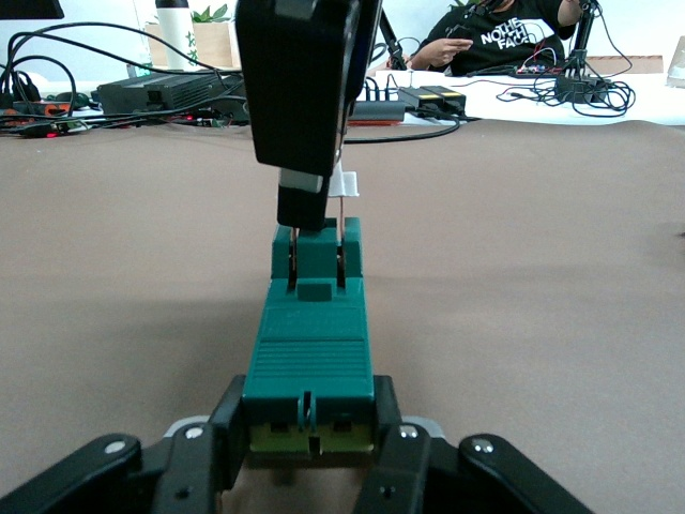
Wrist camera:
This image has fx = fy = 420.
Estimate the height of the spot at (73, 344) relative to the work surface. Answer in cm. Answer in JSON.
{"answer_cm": 0.0}
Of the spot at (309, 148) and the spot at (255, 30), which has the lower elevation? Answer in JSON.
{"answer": "spot at (309, 148)"}
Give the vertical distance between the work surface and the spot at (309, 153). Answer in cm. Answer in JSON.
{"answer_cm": 9.3}
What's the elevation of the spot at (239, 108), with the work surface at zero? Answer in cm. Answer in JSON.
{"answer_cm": 2.5}
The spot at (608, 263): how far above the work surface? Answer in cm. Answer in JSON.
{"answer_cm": 0.0}
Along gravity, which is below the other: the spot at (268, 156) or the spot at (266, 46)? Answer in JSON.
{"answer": "spot at (268, 156)"}
